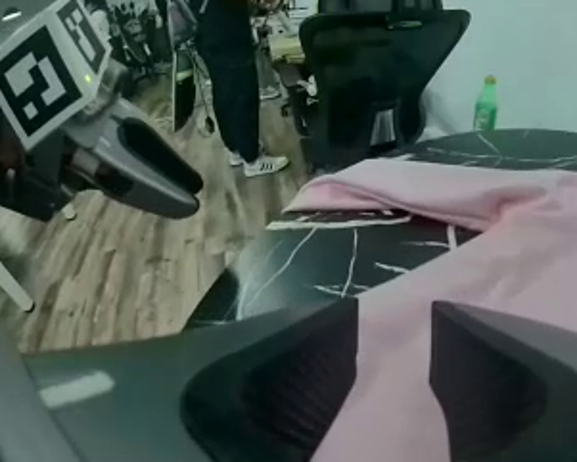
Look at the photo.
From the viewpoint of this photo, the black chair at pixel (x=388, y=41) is 63.4cm away.
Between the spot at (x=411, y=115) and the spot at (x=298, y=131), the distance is 53.3cm.
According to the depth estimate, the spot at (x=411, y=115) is 98.3cm from the camera.
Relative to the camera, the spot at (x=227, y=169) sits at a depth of 192.8cm.
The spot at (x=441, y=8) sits 57.6cm from the camera.
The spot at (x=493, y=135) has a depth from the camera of 34.5cm.
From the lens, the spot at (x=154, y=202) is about 24.8cm away.
